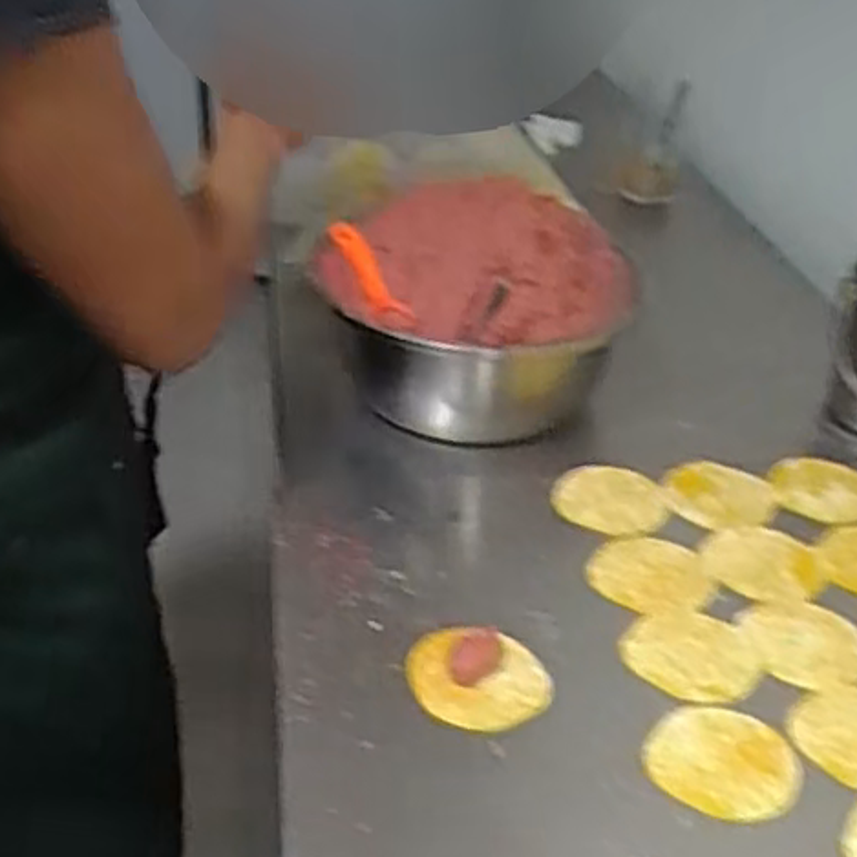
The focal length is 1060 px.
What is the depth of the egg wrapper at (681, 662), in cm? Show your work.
Opposite edges: (630, 625), (755, 687)
Real size ≈ 9.3 cm
Size in the image = √((755 − 630)² + (687 − 625)²) = 140 px
Depth = focal length × real size / size in the image = 1060 × 9.3 / 140 = 70.4 cm
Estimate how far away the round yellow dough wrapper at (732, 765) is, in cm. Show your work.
Opposite edges: (642, 764), (801, 765)
Real size ≈ 9.6 cm
Size in the image = √((801 − 642)² + (765 − 764)²) = 159 px
Depth = focal length × real size / size in the image = 1060 × 9.6 / 159 = 64.0 cm
